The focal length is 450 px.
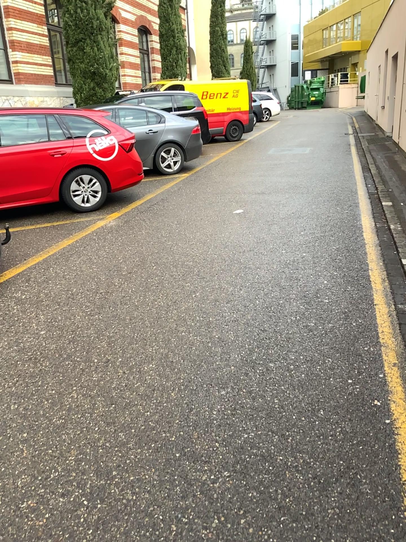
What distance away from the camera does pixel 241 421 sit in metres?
2.22

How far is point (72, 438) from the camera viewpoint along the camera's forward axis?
84.6 inches

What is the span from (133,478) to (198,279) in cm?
221

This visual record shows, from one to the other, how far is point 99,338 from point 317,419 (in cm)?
153

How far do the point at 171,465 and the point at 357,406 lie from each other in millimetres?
990

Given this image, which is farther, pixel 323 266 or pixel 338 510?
pixel 323 266

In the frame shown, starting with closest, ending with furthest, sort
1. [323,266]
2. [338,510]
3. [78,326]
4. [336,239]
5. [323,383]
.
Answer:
[338,510]
[323,383]
[78,326]
[323,266]
[336,239]

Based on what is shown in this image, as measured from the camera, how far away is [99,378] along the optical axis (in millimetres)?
2594

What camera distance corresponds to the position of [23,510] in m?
1.79

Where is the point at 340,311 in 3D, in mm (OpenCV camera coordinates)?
(1005, 335, 3268)

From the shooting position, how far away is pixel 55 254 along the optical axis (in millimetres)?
4762

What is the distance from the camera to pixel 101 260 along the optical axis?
4.53 metres

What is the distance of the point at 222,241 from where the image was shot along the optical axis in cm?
487

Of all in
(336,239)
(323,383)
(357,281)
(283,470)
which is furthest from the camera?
(336,239)

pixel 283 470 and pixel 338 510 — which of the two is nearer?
pixel 338 510

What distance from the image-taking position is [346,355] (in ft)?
8.94

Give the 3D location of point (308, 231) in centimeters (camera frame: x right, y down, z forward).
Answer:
(118, -38, 499)

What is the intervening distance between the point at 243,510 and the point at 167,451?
454 millimetres

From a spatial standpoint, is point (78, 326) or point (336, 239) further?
point (336, 239)

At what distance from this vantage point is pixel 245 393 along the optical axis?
2426 millimetres

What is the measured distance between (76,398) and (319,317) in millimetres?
1732

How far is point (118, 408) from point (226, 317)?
3.83 ft

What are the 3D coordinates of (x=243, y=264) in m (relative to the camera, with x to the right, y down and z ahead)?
(0.39, 0.00, 4.24)
